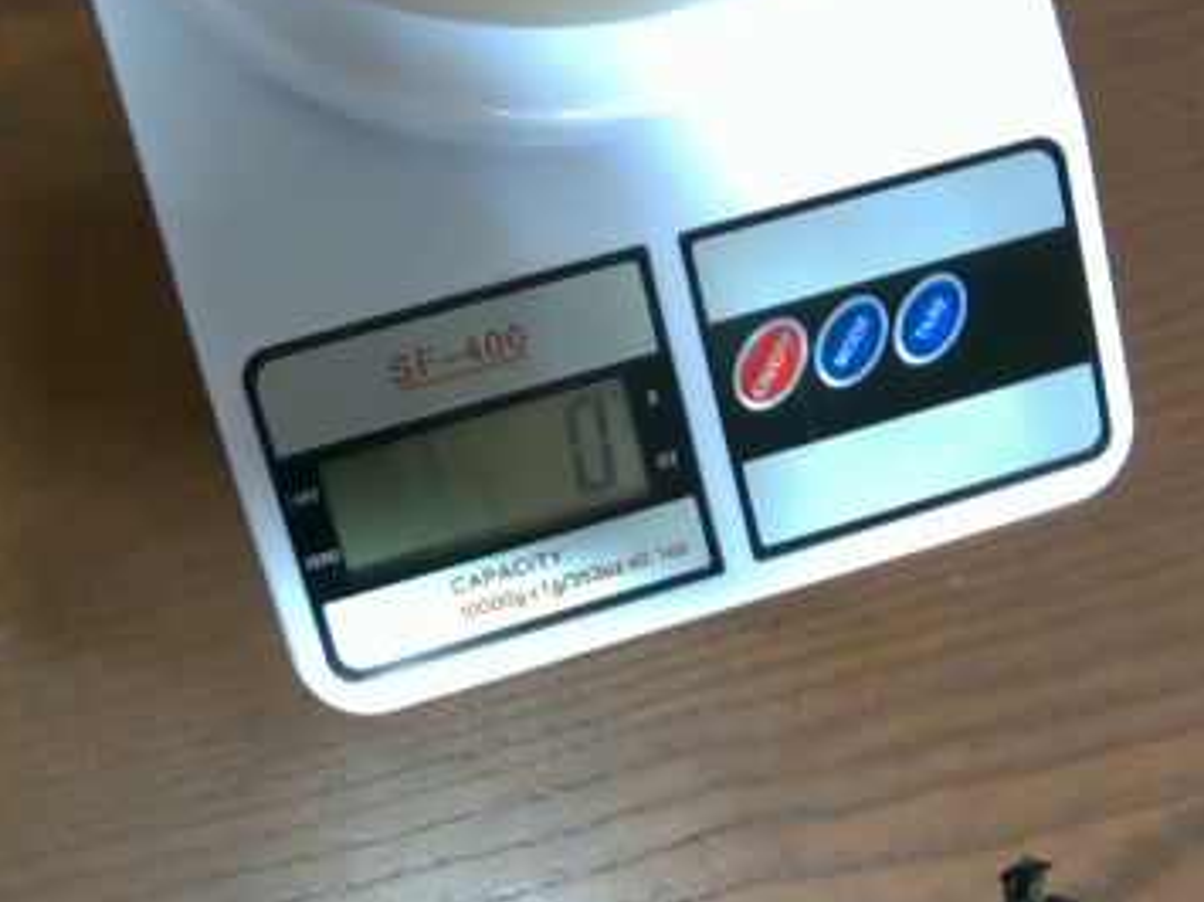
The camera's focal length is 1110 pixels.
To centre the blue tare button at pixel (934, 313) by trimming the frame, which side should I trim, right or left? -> left
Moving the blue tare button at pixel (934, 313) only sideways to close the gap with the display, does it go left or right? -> left
